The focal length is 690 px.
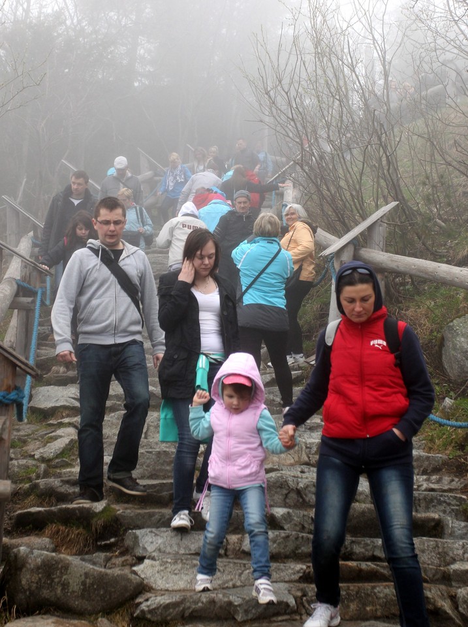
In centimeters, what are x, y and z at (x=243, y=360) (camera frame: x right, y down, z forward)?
(5, 25, 363)

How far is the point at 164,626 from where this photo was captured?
323 centimetres

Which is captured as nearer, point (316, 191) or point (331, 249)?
point (331, 249)

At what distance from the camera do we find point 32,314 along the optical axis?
7.26 m

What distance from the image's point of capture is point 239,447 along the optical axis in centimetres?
354

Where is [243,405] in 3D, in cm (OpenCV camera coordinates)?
(5, 47, 358)

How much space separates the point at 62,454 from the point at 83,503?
1274mm

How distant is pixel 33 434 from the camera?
606 centimetres

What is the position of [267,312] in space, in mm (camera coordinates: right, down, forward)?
(288, -8, 5863)

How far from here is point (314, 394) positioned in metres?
3.37

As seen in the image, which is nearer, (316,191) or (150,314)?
(150,314)

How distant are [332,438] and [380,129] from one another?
16.5 ft

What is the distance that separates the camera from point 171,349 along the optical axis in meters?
4.19

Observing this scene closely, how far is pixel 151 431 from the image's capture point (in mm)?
6148

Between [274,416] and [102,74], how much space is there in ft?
60.6

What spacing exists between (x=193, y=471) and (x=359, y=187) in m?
4.63

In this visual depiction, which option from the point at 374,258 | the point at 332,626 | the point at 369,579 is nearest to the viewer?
the point at 332,626

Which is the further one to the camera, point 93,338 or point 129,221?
point 129,221

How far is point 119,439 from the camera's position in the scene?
4.50 metres

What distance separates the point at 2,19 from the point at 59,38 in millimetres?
1641

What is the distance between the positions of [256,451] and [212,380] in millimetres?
755

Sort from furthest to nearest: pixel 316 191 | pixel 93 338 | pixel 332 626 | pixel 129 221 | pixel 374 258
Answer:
pixel 129 221, pixel 316 191, pixel 374 258, pixel 93 338, pixel 332 626

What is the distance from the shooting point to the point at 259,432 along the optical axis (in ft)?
11.7
